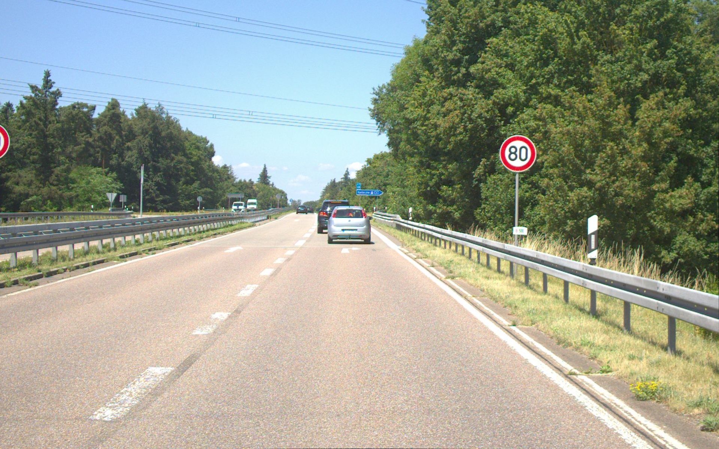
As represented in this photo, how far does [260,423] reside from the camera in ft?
29.3

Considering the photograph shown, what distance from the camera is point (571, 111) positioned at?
1620 inches

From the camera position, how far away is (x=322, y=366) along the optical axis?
12150mm

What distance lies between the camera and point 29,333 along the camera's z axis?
48.4 feet

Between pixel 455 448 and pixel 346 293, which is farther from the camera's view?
pixel 346 293

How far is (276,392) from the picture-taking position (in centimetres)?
1054

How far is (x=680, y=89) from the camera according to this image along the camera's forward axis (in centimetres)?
4229

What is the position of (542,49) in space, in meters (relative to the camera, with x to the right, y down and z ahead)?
(6.25, -5.71, 43.27)

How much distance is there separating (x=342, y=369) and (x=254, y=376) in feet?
2.99

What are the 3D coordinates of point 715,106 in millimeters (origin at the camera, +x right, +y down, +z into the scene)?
(12155, -3830, 43584)

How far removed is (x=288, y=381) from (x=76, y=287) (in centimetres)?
1253

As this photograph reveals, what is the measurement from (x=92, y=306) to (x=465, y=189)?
36.1 m

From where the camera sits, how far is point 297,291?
879 inches

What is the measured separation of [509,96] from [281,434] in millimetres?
35941

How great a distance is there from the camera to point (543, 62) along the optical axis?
4305 cm

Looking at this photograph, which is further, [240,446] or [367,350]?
[367,350]

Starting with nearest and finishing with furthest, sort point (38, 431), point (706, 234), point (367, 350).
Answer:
point (38, 431) < point (367, 350) < point (706, 234)

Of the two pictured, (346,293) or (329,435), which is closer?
(329,435)

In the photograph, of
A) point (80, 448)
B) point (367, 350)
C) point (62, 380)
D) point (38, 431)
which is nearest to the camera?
point (80, 448)

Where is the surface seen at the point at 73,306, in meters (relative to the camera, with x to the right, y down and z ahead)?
(-4.14, 1.26, 18.76)

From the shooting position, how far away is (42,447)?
26.5 feet

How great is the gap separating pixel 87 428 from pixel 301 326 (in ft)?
24.4

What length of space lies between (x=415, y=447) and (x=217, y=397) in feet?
8.26
